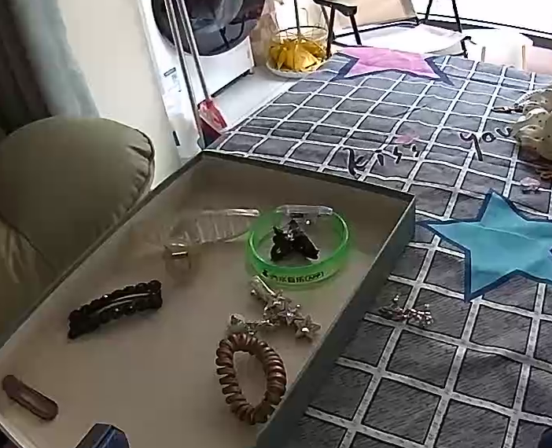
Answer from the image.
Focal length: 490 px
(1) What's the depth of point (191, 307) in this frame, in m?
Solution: 0.336m
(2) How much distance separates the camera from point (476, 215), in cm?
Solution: 37.1cm
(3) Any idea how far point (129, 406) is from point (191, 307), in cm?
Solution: 8.5cm
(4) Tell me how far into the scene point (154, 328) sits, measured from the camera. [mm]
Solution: 326mm
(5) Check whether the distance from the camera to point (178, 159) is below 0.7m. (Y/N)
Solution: N
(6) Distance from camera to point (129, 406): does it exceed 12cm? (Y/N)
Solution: Y
